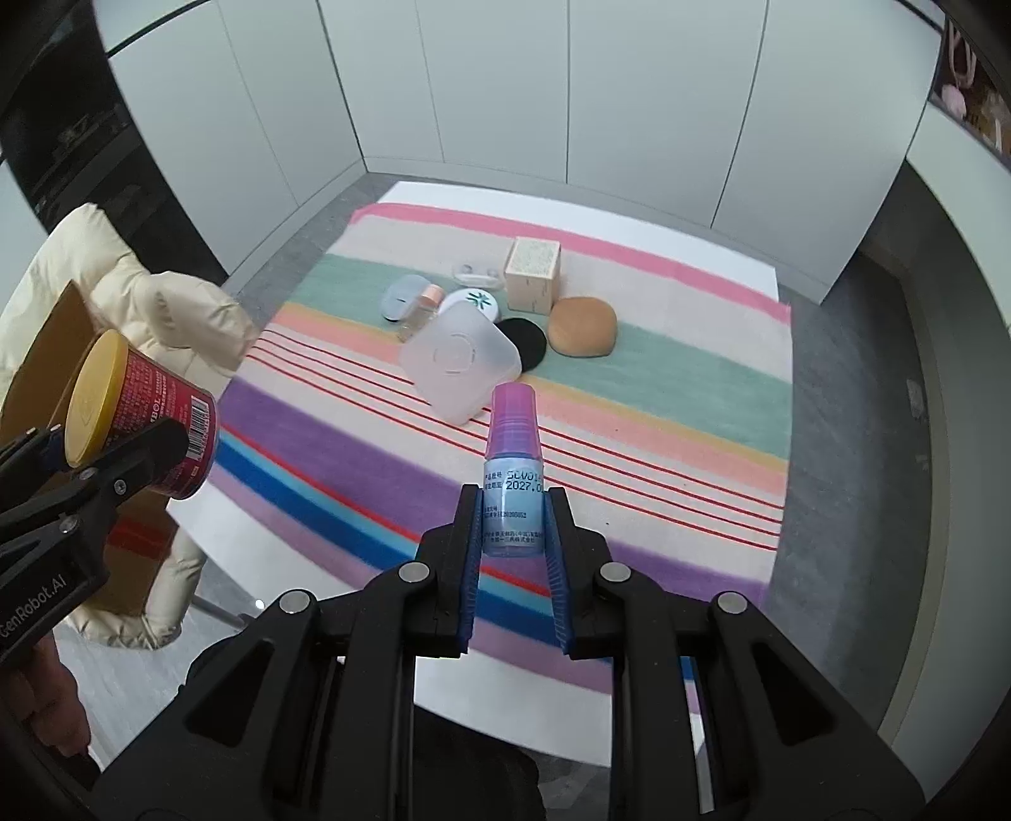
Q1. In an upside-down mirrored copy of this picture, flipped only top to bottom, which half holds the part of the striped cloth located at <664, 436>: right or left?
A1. right

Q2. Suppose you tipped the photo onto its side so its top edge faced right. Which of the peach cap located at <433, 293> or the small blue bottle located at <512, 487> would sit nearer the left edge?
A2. the small blue bottle

